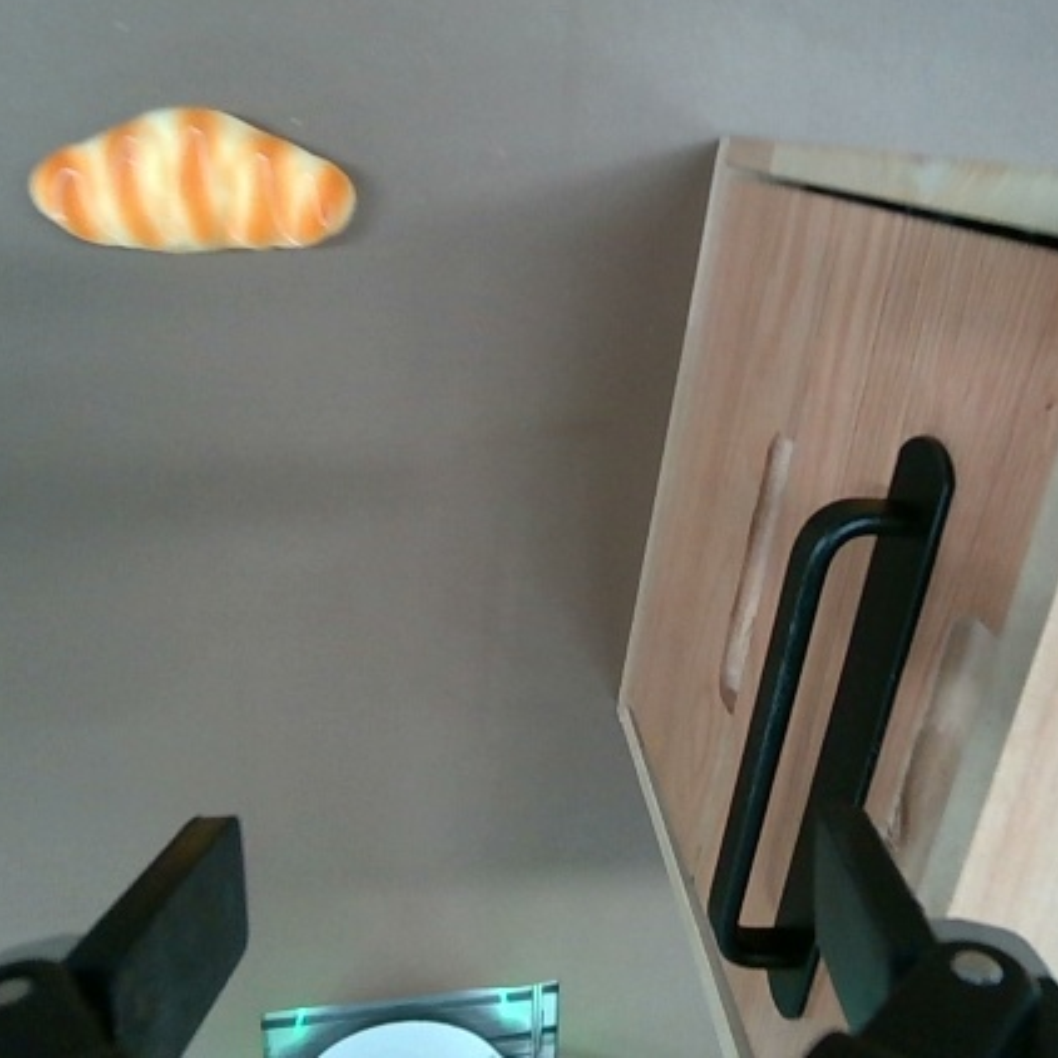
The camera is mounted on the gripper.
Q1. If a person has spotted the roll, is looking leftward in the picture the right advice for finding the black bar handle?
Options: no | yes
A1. no

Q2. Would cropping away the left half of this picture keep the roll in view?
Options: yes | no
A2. no

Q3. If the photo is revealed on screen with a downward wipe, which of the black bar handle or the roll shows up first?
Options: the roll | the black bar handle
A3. the roll

